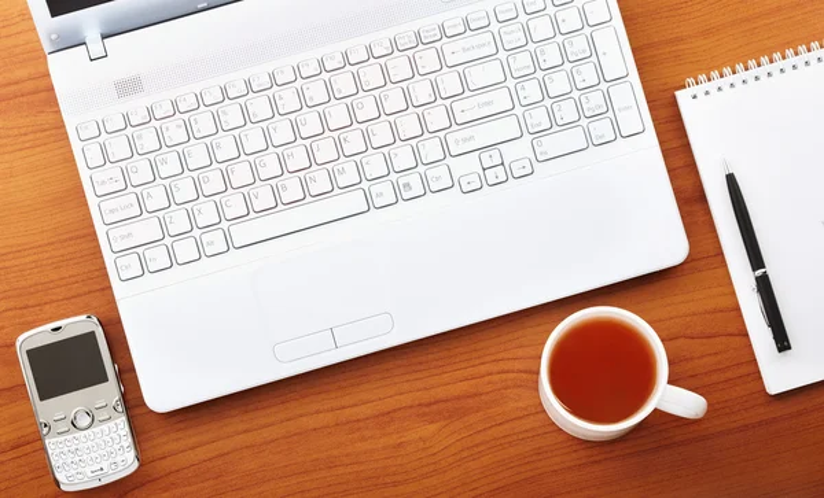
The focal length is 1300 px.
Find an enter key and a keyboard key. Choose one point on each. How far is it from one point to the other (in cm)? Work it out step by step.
Enter key: pixel (482, 106), depth ~ 88.7 cm
Keyboard key: pixel (484, 136), depth ~ 88.6 cm
Difference across the image ~ 2.1 cm
Depth difference = 88.7 - 88.6 = 0.1 cm
Distance = sqrt(difference across the image**2 + depth difference**2) = sqrt(2.1**2 + 0.1**2) = 2.1 cm
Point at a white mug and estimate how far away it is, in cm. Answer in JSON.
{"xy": [655, 401], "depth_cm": 83.5}
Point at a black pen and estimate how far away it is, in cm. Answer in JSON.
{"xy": [757, 264], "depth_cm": 90.4}
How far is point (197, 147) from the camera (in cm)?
88.9
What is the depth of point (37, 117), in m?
0.93
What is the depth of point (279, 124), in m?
0.89
